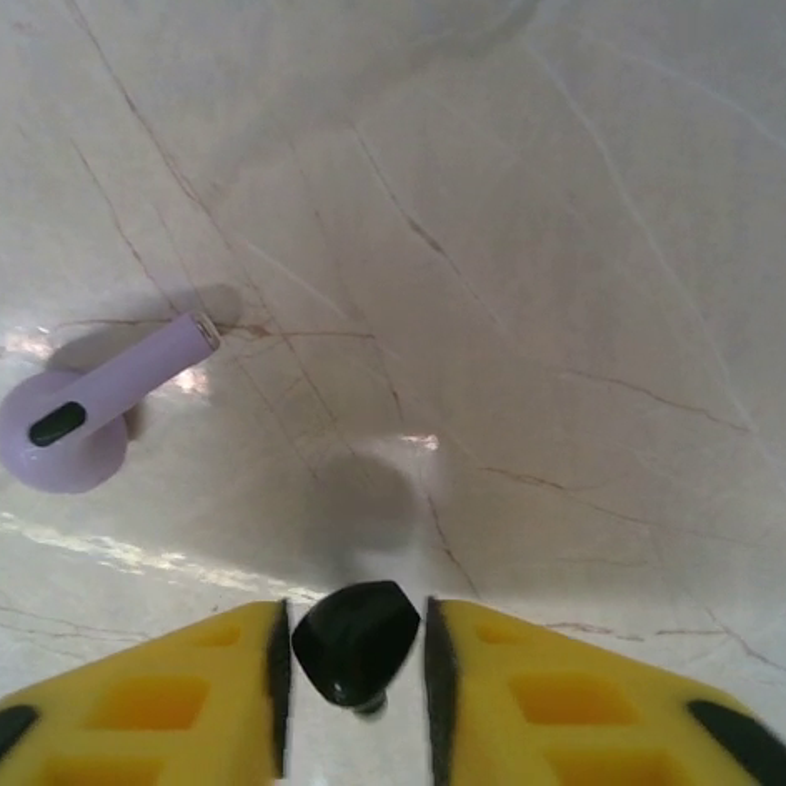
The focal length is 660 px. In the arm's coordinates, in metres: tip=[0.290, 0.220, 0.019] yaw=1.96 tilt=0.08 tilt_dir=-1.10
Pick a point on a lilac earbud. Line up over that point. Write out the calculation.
Lilac earbud: pixel (85, 427)
Spot straight below the gripper: (357, 635)
Error right in the image ≈ -0.031 m
Error up in the image ≈ 0.036 m
Image right, in the arm's axes = (cos(yaw), sin(yaw)) = (cos(1.96), sin(1.96)) = (-0.379, 0.925)
Image up, in the arm's axes = (-sin(yaw), cos(yaw)) = (-0.925, -0.379)
Move = error right × image right + error up × image up = -0.031 × (-0.379, 0.925) + 0.036 × (-0.925, -0.379) = (-0.022, -0.042) m
Goal = tip + move = (0.290, 0.220) + (-0.022, -0.042) = (0.268, 0.178) m
Length of the move = √((-0.022)² + (-0.042)²) = 0.047 m
Lined up before moving (within 0.02 m)? 0.047 ≥ 0.02, so no
